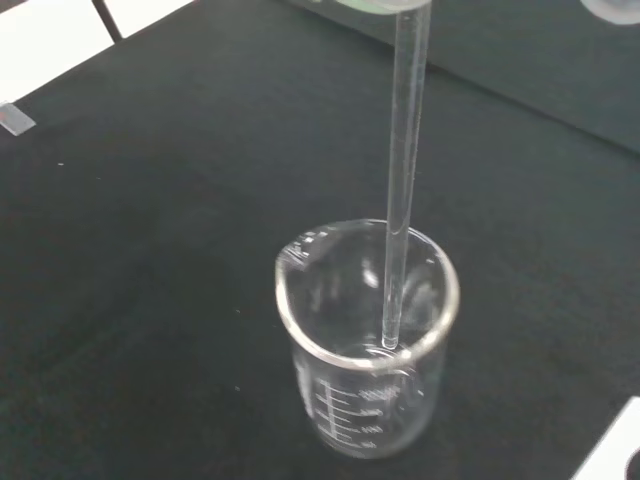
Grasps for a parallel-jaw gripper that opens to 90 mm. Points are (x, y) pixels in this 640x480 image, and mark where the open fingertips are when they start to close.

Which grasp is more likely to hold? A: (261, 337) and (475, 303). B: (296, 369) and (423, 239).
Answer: A

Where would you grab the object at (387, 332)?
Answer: [[254, 317], [478, 308]]

